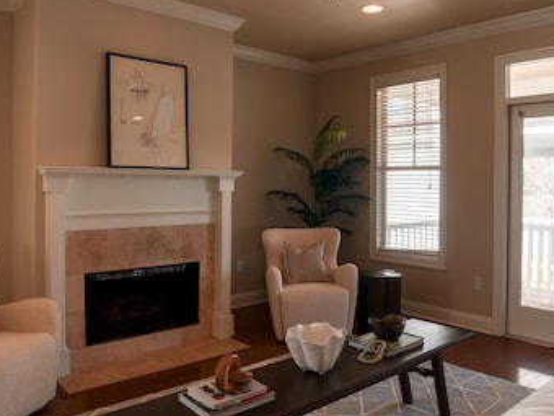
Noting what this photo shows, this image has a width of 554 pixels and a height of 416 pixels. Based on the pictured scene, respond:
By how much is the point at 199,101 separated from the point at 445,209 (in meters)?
2.49

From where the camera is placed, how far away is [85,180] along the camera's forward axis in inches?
149

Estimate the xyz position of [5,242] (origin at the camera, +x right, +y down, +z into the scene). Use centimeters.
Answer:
(-209, 26, 422)

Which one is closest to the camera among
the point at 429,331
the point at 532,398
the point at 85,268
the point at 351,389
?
the point at 532,398

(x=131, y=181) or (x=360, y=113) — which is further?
(x=360, y=113)

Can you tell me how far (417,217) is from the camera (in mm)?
5056

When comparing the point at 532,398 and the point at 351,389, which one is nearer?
the point at 532,398

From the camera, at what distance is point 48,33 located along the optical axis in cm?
362

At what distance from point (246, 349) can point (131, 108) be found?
6.78ft

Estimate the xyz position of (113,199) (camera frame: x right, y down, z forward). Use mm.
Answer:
(-1194, -68, 3911)

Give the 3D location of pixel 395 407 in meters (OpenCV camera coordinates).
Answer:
(0.70, 1.16, 2.97)

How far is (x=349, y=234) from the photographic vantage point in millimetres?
5774

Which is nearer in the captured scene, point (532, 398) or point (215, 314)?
point (532, 398)

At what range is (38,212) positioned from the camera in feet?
12.1

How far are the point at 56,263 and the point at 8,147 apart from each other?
1.17m

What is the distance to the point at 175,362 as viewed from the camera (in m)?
3.85

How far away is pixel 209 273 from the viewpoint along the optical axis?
14.6 ft

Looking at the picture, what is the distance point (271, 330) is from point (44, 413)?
2025 millimetres

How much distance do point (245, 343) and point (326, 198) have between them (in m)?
2.10

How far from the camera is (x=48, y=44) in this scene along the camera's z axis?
3625 mm

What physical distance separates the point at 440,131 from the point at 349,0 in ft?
5.29

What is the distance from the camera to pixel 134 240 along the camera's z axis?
403 cm

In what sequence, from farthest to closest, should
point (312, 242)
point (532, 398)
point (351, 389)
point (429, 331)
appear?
point (312, 242) → point (429, 331) → point (351, 389) → point (532, 398)
